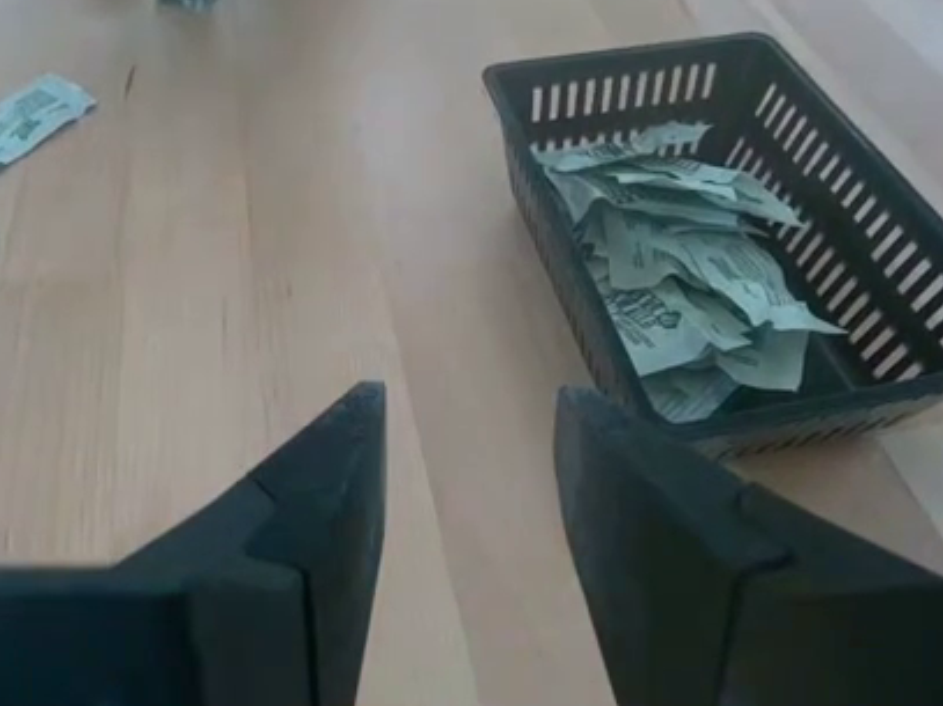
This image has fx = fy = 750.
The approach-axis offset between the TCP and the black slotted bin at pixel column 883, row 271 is 5.0 inches.
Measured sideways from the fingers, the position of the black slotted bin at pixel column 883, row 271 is 5.5 inches right.
